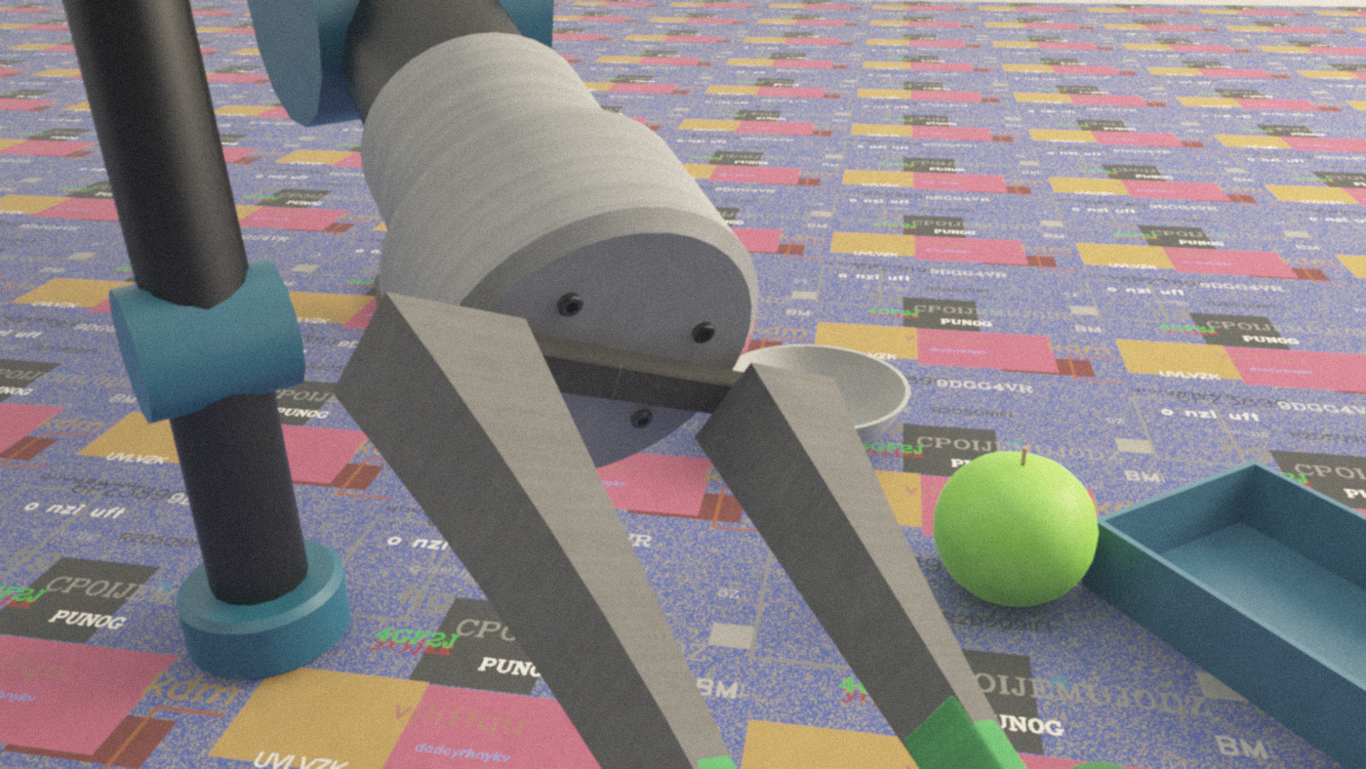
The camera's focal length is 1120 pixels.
the point at 1137,591 depth	58cm
distance from the point at 1137,591 to the point at 175,514	55cm
depth at the point at 338,236	116cm
